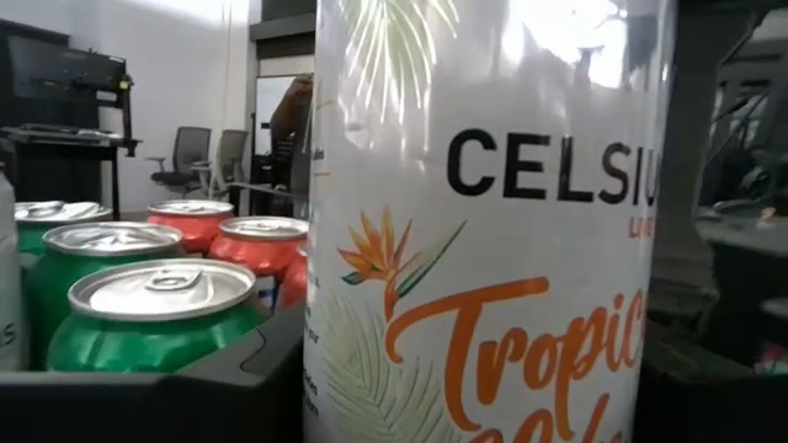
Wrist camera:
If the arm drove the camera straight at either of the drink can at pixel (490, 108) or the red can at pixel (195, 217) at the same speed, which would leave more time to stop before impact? the red can
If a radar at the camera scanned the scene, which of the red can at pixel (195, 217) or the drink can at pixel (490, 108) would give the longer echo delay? the red can
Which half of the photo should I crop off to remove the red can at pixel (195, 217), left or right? left
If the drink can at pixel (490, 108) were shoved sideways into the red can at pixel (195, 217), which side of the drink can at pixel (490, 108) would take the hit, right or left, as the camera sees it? left
